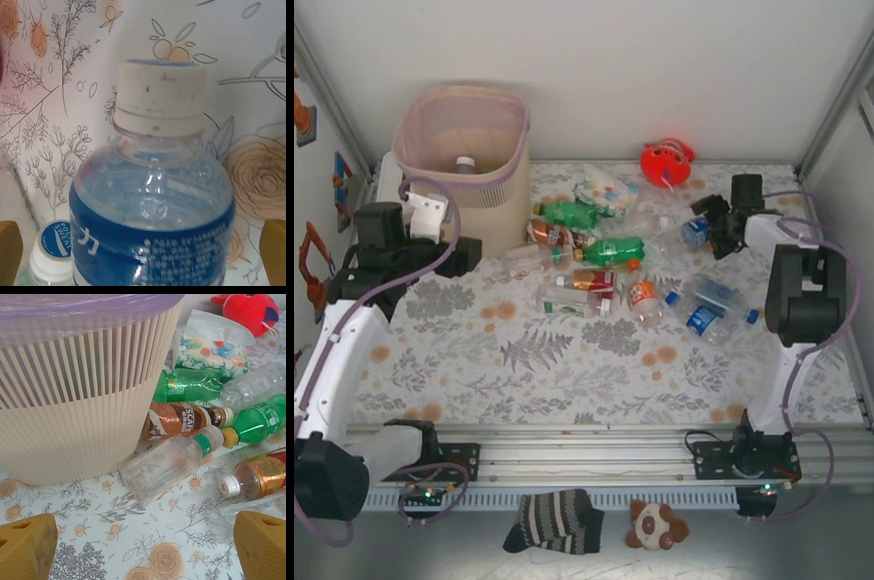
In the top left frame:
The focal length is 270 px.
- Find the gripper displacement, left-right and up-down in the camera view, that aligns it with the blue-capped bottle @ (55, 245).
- 5.0 centimeters to the left and 5.4 centimeters down.
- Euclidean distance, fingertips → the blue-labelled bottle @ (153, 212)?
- I'd put it at 2.0 centimeters.
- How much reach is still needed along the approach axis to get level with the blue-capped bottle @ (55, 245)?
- The blue-capped bottle @ (55, 245) is 4.2 centimeters ahead.
